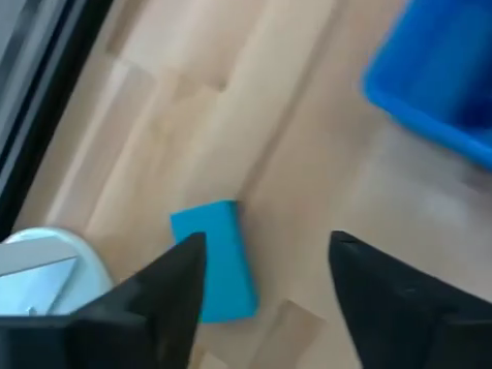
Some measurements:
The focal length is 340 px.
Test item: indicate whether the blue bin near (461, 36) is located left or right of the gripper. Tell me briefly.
Right for the blue bin near (461, 36).
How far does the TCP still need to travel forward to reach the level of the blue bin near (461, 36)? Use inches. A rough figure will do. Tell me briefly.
3 inches forward.
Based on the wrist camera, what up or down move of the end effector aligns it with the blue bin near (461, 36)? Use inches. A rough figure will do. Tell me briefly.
Should be 3 inches up.
